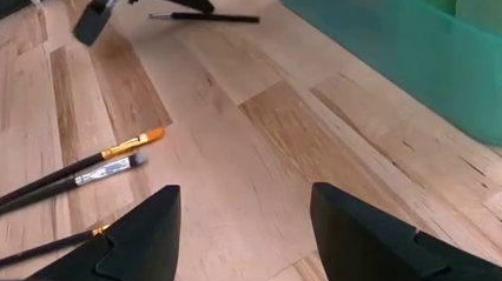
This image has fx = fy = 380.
sideways offset of the long dark handle seen at (88, 161) from fingertips:
Left by 0.103 m
TCP advance needed to reach the long dark handle seen at (88, 161):
0.155 m
